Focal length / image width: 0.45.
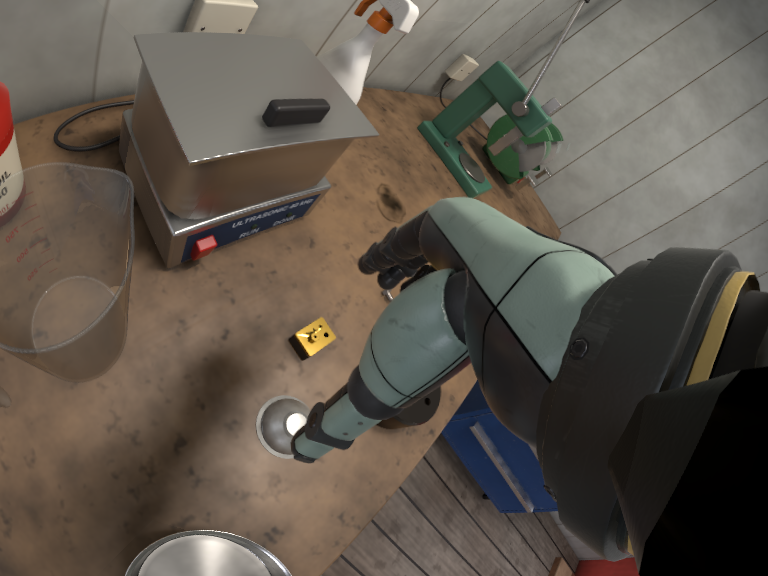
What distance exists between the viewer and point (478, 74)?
0.96 m

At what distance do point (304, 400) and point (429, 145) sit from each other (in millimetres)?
651

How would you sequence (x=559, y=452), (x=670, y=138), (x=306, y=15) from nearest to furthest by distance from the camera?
1. (x=559, y=452)
2. (x=306, y=15)
3. (x=670, y=138)

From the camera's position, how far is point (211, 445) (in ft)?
0.84

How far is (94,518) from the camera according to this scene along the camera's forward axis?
0.528ft

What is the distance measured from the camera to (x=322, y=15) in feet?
1.39

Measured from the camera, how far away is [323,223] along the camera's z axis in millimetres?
452

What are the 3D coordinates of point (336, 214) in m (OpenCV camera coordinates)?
(-0.067, -0.104, 0.474)

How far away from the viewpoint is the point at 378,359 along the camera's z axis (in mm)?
101

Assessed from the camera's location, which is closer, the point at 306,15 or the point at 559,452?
the point at 559,452

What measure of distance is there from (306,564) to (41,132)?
1.844ft

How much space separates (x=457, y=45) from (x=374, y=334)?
0.92 m

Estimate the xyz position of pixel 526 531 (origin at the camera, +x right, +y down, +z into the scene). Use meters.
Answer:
(0.886, 1.514, 1.627)

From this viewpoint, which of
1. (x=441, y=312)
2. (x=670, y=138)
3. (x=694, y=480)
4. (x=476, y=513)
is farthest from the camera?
(x=476, y=513)

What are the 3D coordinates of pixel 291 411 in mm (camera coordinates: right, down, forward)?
(-85, 114, 294)

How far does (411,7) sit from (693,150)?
115.3 centimetres

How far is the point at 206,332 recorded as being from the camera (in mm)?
299

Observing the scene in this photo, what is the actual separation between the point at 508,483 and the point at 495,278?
1.52m

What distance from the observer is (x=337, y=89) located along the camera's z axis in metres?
0.32

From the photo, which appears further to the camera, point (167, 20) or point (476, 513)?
point (476, 513)

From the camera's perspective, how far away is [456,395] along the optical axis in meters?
0.47

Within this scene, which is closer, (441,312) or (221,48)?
(441,312)

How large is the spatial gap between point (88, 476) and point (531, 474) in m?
1.47
